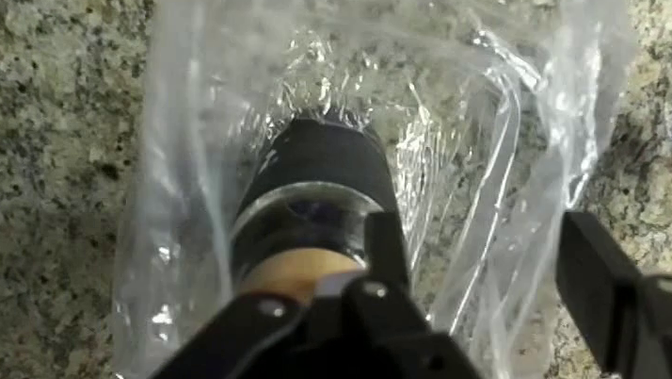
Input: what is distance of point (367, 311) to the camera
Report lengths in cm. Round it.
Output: I'd say 12 centimetres.
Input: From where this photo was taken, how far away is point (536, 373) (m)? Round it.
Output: Its depth is about 0.46 metres.
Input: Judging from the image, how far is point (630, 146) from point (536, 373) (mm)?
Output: It's about 162 millimetres.
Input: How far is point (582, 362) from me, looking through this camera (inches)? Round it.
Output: It's roughly 18 inches from the lens.
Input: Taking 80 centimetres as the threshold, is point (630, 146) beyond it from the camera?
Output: No
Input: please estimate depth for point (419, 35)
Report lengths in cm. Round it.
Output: About 40 centimetres.
